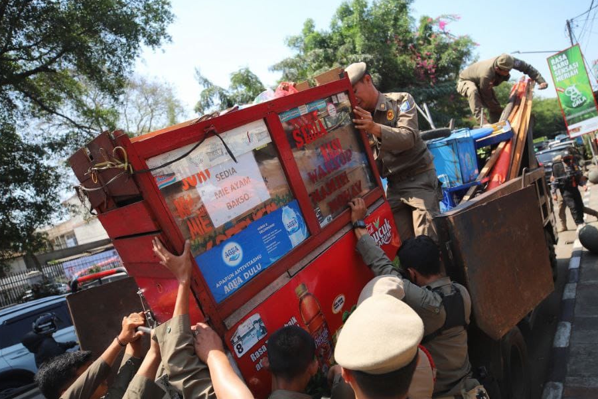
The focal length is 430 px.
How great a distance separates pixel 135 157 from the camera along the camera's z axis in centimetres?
191

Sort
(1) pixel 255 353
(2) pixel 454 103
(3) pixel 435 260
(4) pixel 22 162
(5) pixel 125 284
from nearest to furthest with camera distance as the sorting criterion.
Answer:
(1) pixel 255 353
(3) pixel 435 260
(5) pixel 125 284
(4) pixel 22 162
(2) pixel 454 103

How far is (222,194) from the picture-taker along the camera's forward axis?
2.22 m

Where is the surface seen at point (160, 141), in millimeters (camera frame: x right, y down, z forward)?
(-625, -258, 2010)

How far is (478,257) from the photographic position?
2.92m

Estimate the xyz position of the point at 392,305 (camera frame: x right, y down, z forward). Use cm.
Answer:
(36, 41, 161)

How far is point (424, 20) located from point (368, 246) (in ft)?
68.0

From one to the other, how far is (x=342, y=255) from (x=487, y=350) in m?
1.37

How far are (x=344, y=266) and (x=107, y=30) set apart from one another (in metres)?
12.0

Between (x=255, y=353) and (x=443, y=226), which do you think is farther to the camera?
(x=443, y=226)

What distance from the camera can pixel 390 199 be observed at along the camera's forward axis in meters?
3.84

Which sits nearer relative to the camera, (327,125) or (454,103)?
(327,125)

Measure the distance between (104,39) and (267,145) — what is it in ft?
39.7

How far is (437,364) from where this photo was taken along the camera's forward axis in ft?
8.20

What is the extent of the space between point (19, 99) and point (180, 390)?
47.3 ft

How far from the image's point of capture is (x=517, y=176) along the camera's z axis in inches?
199

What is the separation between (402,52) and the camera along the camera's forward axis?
2018 centimetres

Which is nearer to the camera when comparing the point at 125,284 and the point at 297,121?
the point at 297,121

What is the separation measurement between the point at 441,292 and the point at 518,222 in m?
1.34

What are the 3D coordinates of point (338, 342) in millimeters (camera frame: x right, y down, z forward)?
(149, 529, 1555)

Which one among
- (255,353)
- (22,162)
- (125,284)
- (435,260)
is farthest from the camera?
(22,162)

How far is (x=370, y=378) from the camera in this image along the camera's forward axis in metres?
1.43

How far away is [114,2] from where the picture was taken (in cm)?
1244
